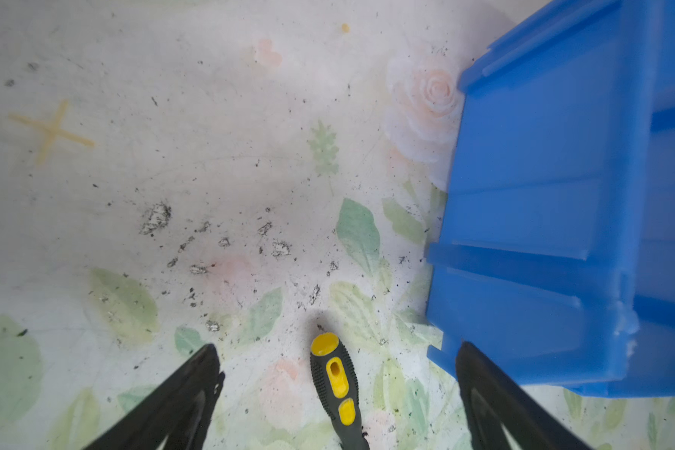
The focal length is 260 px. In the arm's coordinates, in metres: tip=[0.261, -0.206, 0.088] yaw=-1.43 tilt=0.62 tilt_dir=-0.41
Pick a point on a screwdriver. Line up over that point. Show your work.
Screwdriver: pixel (331, 367)
Spot straight below the gripper: (295, 305)
Error right in the picture: about 0.018 m
Error up in the picture: about -0.031 m
Picture right, in the arm's axes = (cos(yaw), sin(yaw)) = (cos(-1.43), sin(-1.43)) = (0.140, -0.990)
Picture up, in the arm's axes = (-sin(yaw), cos(yaw)) = (0.990, 0.140)
Move = error right * picture right + error up * picture up = 0.018 * (0.140, -0.990) + (-0.031) * (0.990, 0.140) = (-0.028, -0.022) m
New position = tip + move = (0.261, -0.206) + (-0.028, -0.022) = (0.233, -0.228) m
Distance to move = sqrt((-0.028)^2 + (-0.022)^2) = 0.036 m
Lined up before the move (within 0.02 m)? 0.036 >= 0.02, so no
